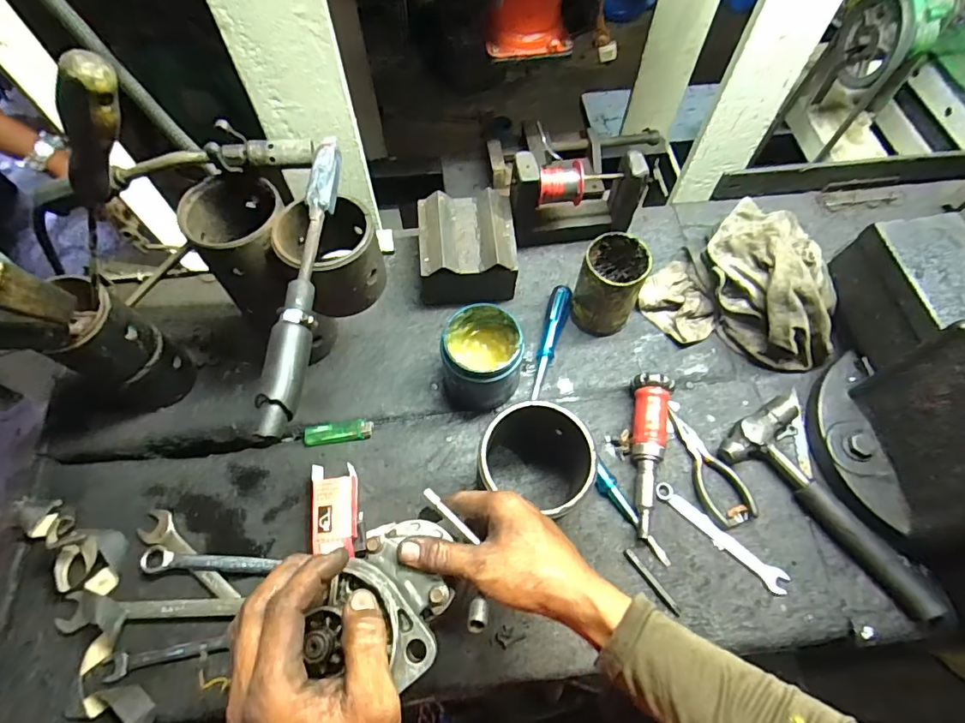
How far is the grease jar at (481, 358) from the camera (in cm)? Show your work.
Edge pixels: (480, 303), (480, 413)
Real size across the line of sight ≈ 12.7 cm
Size in pixels = 413 − 303 = 110 px
Focal length ≈ 500 px
Distance from the camera = focal length × real size ÷ size in pixels = 500 × 12.7 ÷ 110 = 57.7 cm
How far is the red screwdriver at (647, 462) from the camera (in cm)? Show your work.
Edge pixels: (649, 373), (646, 539)
Real size across the line of sight ≈ 18.6 cm
Size in pixels = √((649 − 646)² + (539 − 373)²) = 166 px
Distance from the camera = focal length × real size ÷ size in pixels = 500 × 18.6 ÷ 166 = 56.0 cm
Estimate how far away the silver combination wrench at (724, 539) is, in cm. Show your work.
Edge pixels: (657, 484), (787, 591)
Real size across the line of sight ≈ 18.1 cm
Size in pixels = √((787 − 657)² + (591 − 484)²) = 168 px
Distance from the camera = focal length × real size ÷ size in pixels = 500 × 18.1 ÷ 168 = 53.9 cm
